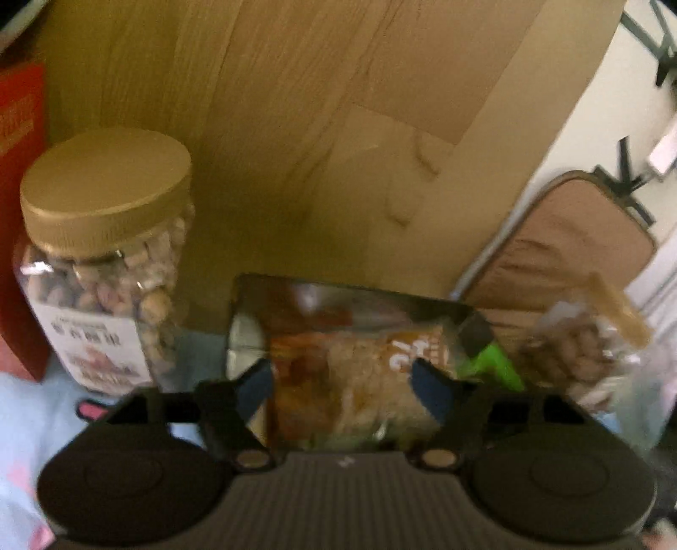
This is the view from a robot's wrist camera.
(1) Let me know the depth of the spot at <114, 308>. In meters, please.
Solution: 0.110 m.
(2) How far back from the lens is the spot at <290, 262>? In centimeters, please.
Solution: 27.0 cm.
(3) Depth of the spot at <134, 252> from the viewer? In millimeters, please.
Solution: 111 mm.
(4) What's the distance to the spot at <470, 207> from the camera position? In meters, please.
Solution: 0.255 m.
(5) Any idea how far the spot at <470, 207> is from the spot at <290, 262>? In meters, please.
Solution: 0.166 m.
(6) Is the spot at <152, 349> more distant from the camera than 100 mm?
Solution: Yes.
